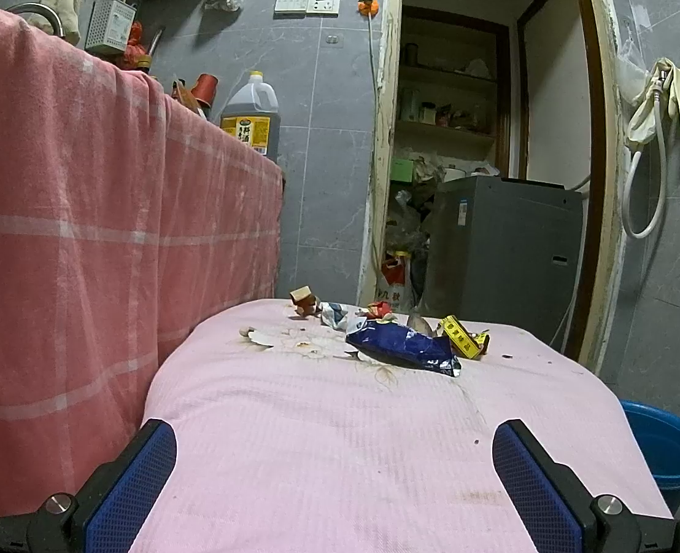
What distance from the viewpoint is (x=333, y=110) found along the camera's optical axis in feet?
2.848

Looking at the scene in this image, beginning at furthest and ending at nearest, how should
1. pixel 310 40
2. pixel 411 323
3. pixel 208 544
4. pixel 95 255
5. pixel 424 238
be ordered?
pixel 424 238 > pixel 310 40 > pixel 411 323 > pixel 95 255 > pixel 208 544

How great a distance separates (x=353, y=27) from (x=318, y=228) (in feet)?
1.806

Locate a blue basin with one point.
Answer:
(666, 445)

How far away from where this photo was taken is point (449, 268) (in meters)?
1.438

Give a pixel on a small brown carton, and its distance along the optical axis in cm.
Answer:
[302,300], 46.1 cm

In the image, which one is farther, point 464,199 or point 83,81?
point 464,199

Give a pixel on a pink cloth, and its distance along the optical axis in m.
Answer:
(359, 515), 0.157 m

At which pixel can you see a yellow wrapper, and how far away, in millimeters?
(464,336), 387 millimeters

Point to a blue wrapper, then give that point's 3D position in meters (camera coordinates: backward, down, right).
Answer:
(405, 348), at (-0.336, 0.065, 0.060)

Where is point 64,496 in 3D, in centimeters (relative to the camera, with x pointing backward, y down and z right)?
(-5.7, 4.8, -6.3)

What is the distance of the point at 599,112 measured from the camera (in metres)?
0.903

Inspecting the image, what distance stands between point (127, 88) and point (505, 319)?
1351 mm

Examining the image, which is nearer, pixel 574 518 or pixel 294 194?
pixel 574 518

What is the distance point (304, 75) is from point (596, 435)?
3.075 feet

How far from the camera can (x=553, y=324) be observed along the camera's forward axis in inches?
50.87

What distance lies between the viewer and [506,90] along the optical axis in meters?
1.928

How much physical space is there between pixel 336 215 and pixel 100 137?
71.9 centimetres

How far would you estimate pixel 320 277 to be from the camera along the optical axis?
3.047 feet

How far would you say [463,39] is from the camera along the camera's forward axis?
198.0 cm

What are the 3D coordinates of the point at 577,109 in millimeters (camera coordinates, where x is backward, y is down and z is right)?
(-1279, -752, 1025)

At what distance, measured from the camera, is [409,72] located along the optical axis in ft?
6.680
